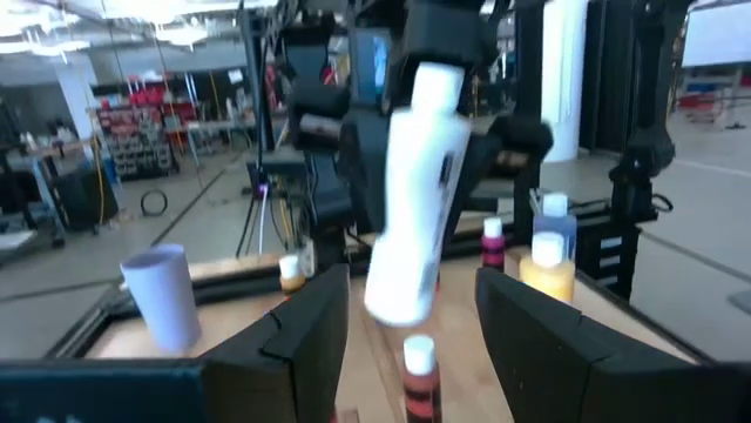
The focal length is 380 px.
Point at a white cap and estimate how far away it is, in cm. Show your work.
Position in the image: (418, 344)
Edge pixels: (420, 335), (420, 375)
Span in the image = 375 - 335 = 40 px
True span ≈ 3.3 cm
Depth = focal length * true span / span in the image = 380 * 3.3 / 40 = 31.4 cm
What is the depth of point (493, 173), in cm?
30.5
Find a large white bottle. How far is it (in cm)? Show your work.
Position in the image: (428, 131)
Edge pixels: (386, 187), (451, 202)
Span in the image = sqrt((451 - 386)^2 + (202 - 187)^2) = 67 px
True span ≈ 4.0 cm
Depth = focal length * true span / span in the image = 380 * 4.0 / 67 = 22.7 cm
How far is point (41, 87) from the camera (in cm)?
419.0
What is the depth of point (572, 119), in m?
3.922
